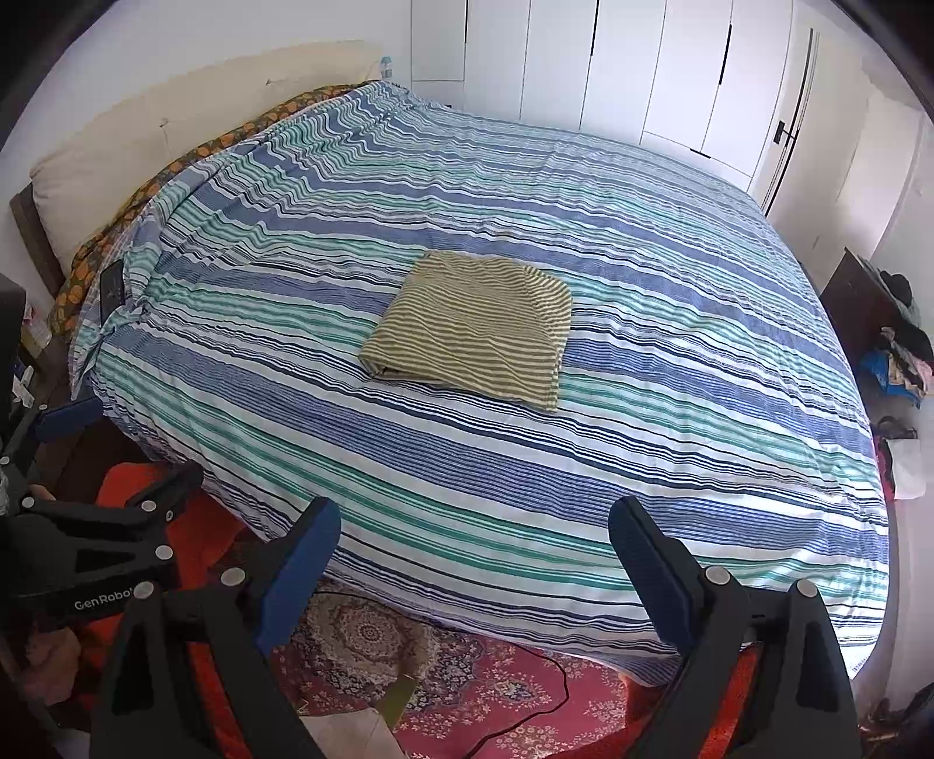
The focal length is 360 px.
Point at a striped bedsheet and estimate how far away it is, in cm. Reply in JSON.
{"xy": [708, 396], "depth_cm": 40.9}
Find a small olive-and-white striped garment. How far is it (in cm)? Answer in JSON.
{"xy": [484, 325], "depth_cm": 45.7}
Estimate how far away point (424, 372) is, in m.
0.400
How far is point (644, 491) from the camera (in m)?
0.339
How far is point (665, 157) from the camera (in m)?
1.155
